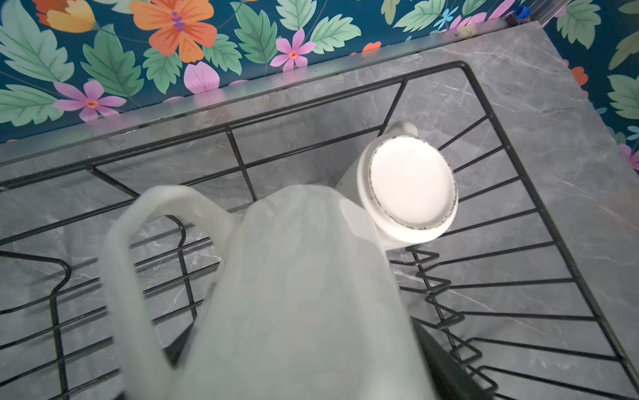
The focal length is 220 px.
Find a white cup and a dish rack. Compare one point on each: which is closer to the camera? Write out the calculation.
White cup: at (398, 181), depth ≈ 15.0 cm
Dish rack: at (469, 361), depth ≈ 24.1 cm
Depths: 15.0 < 24.1
Closer: white cup
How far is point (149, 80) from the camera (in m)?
0.253
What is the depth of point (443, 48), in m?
0.348
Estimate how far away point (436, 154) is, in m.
0.158
